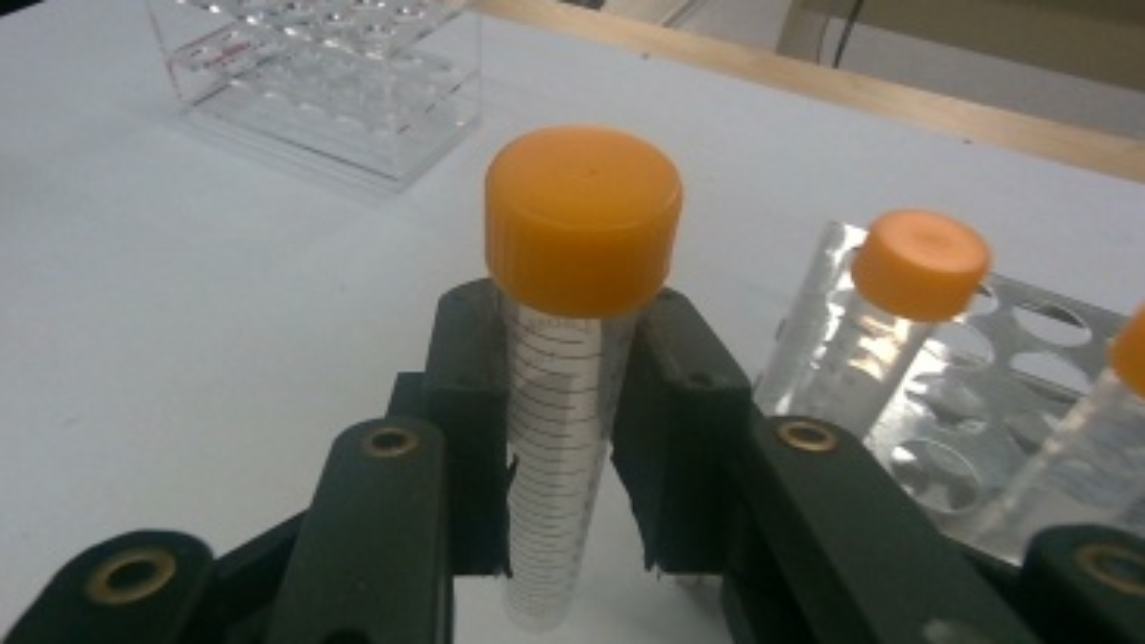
Query: For a person facing the camera, which one is on their right, the orange cap at (921,257) or the orange-capped tube at (580,179)?
(A) the orange cap
(B) the orange-capped tube
Result: (B) the orange-capped tube
Query: Reading the image from its left edge, does the orange-capped tube at (580,179) come later than the orange cap at (921,257)?
(A) yes
(B) no
Result: (B) no
